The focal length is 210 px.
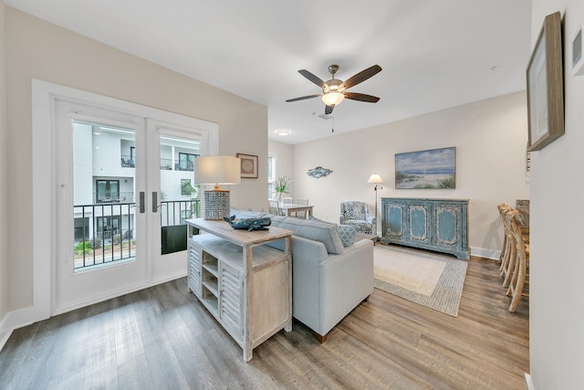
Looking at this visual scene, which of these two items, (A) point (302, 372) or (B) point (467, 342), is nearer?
(A) point (302, 372)

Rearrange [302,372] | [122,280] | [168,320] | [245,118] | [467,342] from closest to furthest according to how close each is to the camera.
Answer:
[302,372] < [467,342] < [168,320] < [122,280] < [245,118]

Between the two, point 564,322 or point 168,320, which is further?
point 168,320

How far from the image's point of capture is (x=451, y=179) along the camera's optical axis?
3.77 meters

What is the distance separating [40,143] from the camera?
1824mm

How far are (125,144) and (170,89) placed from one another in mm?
885

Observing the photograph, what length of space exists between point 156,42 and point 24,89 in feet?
3.87

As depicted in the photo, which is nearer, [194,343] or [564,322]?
[564,322]

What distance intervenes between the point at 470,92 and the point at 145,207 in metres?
4.86

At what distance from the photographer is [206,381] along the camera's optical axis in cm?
128

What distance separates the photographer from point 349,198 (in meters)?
5.32

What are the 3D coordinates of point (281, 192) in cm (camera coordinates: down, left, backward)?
(-8, 31, -604)

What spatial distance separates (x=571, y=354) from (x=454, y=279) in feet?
7.77

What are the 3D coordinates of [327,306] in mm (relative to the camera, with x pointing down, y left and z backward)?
(850, -268, -1582)

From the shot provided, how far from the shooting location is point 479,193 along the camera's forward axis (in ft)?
11.6

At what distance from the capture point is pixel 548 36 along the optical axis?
765 mm

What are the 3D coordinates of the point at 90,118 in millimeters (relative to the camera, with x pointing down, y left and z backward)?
(-787, 2066, -2127)

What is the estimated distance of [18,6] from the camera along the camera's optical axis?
1.75m

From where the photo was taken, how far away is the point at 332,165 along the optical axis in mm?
5648

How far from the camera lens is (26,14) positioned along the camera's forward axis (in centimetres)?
180

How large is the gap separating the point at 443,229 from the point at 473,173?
1.12m

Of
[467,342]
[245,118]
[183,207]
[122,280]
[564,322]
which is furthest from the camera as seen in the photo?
[245,118]

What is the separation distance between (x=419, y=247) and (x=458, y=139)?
80.7 inches
